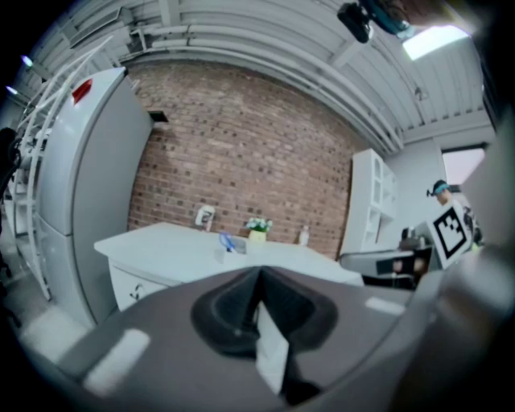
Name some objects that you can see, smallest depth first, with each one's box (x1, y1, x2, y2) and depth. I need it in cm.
potted flower plant: [245, 217, 273, 241]; 86.7 cm
clear plastic bottle: [299, 225, 309, 246]; 100.2 cm

